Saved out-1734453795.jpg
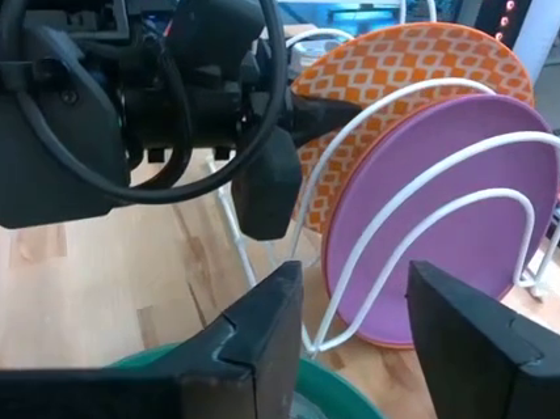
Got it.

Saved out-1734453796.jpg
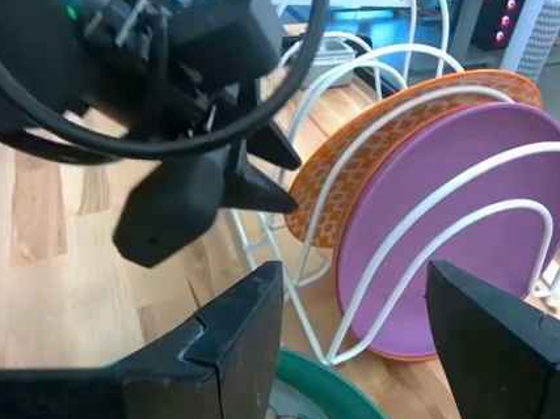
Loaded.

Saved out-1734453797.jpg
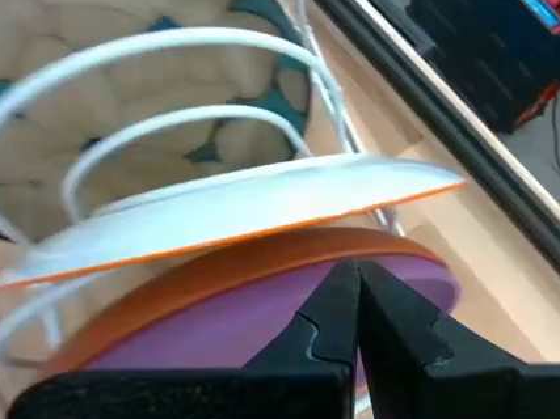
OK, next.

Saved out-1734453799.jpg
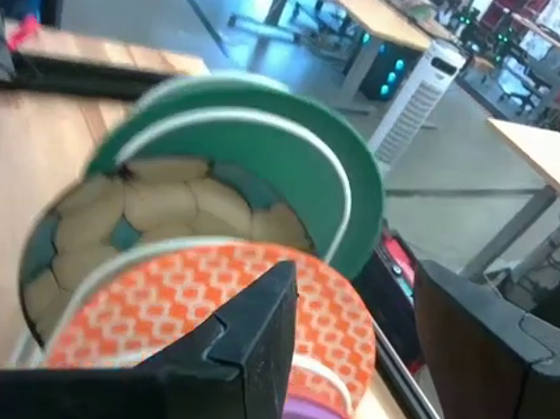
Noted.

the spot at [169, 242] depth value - 26 centimetres
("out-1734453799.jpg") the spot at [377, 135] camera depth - 197 centimetres
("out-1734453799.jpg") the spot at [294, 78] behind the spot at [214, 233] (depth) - 296 centimetres
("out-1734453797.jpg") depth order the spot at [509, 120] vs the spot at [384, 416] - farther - The spot at [509, 120]
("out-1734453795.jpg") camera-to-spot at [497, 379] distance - 6 centimetres
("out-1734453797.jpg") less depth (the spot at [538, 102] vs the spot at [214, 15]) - The spot at [214, 15]
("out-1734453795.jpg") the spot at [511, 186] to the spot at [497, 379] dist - 26 centimetres
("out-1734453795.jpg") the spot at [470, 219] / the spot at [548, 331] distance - 24 centimetres
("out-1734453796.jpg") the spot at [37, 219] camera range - 43 centimetres
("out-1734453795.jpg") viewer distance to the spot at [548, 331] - 6 centimetres
